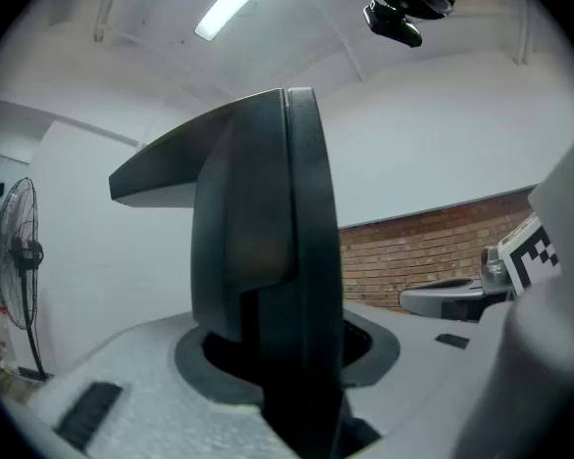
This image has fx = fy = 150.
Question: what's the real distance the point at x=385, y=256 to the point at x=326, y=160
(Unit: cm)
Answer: roughly 123.8 cm

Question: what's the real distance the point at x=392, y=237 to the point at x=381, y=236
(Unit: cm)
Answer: roughly 8.4 cm

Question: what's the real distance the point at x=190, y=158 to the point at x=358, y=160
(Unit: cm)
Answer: roughly 136.3 cm

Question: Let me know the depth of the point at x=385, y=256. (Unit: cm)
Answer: The point at x=385, y=256 sits about 101.7 cm away.

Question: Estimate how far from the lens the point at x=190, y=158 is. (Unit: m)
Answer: Roughly 0.084 m from the viewpoint.

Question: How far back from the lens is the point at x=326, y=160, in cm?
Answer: About 5.9 cm.

